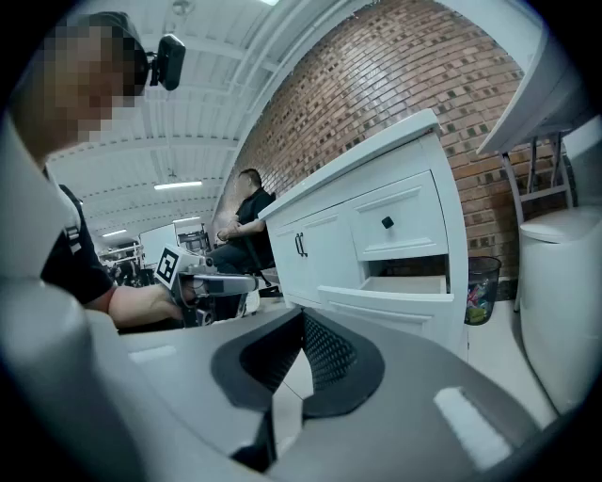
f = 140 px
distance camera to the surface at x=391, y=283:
42.3 centimetres
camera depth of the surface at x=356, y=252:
48.5 centimetres
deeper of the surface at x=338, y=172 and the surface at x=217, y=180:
The surface at x=217, y=180
